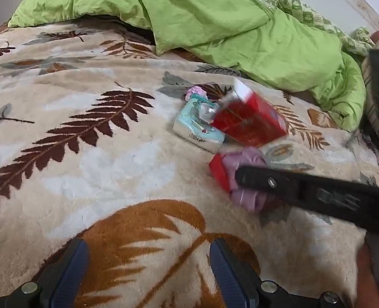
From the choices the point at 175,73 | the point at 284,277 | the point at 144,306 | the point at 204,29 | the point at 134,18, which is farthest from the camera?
the point at 204,29

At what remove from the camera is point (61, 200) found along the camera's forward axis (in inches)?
5.17

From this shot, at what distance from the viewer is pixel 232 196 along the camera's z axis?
190 mm

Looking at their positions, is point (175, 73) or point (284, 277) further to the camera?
point (175, 73)

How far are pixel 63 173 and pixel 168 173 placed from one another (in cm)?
8.6

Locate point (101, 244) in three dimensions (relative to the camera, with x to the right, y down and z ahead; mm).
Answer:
(-51, 53, 119)

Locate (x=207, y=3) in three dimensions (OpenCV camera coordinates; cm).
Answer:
(5.8, -35.1, 44.4)

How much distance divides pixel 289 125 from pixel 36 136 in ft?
1.26

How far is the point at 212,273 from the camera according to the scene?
5.10 inches

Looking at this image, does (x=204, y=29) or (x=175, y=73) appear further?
(x=204, y=29)

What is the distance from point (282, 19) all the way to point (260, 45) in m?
0.16

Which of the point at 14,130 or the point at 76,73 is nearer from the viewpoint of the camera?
the point at 14,130

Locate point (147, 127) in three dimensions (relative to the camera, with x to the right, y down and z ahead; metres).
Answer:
(-0.042, -0.027, 0.229)

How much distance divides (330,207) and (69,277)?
0.13 m

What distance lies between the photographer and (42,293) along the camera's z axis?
2.25 inches

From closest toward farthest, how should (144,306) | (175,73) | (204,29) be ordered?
(144,306) < (175,73) < (204,29)

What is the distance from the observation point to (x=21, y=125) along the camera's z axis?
0.563 ft

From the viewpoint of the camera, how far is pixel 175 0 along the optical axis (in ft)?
1.36

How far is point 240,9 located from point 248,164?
19.90 inches

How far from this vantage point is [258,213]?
0.19 meters

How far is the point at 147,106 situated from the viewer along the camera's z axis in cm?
26.2

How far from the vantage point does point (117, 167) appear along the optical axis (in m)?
0.17

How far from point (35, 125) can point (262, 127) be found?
0.730 feet
